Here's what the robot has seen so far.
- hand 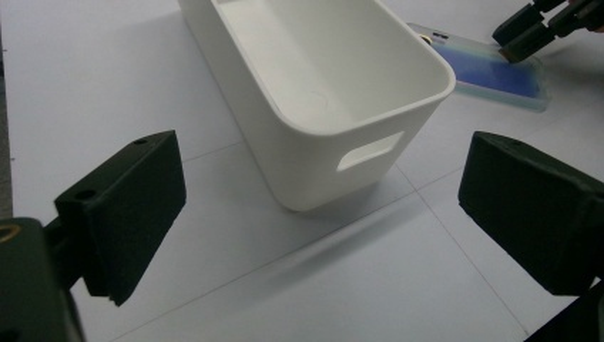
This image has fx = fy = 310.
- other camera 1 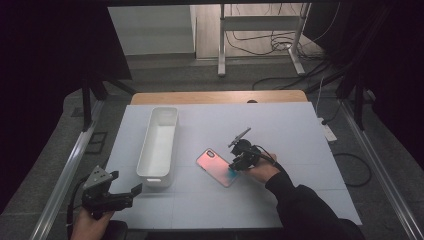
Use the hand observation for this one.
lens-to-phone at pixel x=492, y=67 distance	32 cm.
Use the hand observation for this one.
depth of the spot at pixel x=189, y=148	23 cm.
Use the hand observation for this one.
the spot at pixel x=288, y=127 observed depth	13 cm.
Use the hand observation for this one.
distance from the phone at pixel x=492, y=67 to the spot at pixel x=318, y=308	30 cm.
